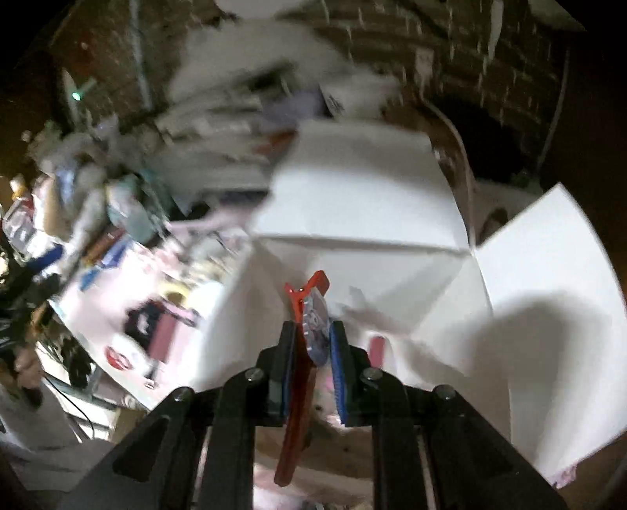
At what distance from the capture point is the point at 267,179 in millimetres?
303

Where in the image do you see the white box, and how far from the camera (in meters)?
(392, 219), 0.144 meters

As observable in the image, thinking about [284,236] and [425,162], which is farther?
[425,162]

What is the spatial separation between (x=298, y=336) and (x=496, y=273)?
116 mm

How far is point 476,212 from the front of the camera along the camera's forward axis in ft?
0.76

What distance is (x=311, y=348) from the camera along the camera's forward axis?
0.11 m

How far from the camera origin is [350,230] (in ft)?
0.48

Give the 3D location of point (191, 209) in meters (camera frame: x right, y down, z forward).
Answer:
(-0.196, -0.090, 0.342)

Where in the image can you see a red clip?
(299, 353)

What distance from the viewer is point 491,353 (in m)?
0.10

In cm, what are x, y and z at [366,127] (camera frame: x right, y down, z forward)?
(5.7, -14.7, 22.1)

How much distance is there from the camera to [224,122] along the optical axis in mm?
325

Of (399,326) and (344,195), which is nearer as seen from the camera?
(344,195)

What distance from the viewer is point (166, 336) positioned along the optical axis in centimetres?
23.6

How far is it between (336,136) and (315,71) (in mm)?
217

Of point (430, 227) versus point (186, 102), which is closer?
point (430, 227)

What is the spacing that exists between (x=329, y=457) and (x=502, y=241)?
0.22 m

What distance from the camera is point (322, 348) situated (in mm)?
110

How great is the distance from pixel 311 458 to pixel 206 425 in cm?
15.5
